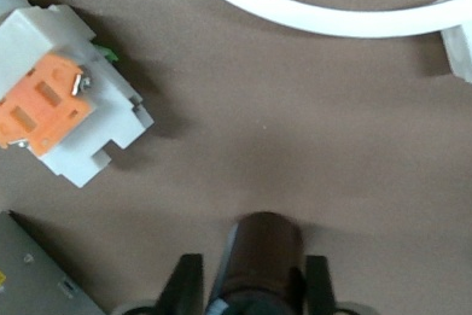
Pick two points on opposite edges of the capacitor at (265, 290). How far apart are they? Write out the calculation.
Physical span: about 2.7 cm
Edges: (213, 288), (303, 292)
Apparent span = sqrt((303 - 213)^2 + (292 - 288)^2) = 90 px
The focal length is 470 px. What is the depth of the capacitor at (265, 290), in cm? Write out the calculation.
Distance from the camera = focal length * physical span / apparent span = 470 * 2.7 / 90 = 14.1 cm
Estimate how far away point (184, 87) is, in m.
0.163
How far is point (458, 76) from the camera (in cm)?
15.7
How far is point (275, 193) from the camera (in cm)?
17.3
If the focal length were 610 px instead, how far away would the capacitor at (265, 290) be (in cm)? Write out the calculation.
Distance from the camera = focal length * physical span / apparent span = 610 * 2.7 / 90 = 18.3 cm
